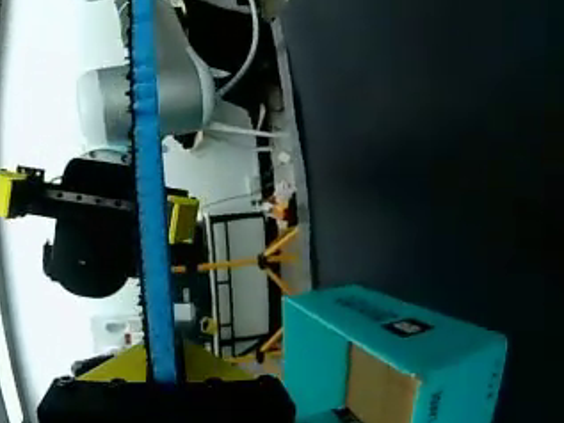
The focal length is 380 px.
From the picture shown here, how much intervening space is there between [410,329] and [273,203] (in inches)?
79.42

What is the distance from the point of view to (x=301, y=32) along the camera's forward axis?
0.83m

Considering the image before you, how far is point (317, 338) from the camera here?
28.43 inches

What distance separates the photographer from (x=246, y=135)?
334.0cm

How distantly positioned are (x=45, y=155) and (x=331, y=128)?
2.85 meters

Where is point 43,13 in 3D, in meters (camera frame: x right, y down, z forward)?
(-2.102, -1.903, 2.630)

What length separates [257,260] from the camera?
252.3cm

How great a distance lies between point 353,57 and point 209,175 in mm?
2660

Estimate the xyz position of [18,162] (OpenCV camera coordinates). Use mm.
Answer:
(-2214, -420, 2611)

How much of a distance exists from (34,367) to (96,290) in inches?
134.69

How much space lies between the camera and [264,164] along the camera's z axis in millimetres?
3422

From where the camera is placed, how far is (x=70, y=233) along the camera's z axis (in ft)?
0.87

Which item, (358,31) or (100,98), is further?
(358,31)

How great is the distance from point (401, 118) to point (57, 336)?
3292 mm

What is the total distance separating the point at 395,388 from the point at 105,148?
1.963 feet

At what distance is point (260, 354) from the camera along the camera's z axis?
265.0cm

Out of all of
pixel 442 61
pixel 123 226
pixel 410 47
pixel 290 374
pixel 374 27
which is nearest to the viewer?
pixel 123 226

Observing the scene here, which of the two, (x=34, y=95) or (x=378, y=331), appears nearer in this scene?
(x=378, y=331)

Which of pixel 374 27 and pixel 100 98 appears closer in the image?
pixel 100 98

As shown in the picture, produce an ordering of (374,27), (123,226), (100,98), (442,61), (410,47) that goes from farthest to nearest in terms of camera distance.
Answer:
(374,27) → (410,47) → (442,61) → (100,98) → (123,226)

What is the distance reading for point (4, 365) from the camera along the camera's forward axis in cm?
220.3

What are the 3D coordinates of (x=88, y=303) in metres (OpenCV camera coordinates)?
(-1.617, 0.814, 2.840)

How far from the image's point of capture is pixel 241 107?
3.04 metres
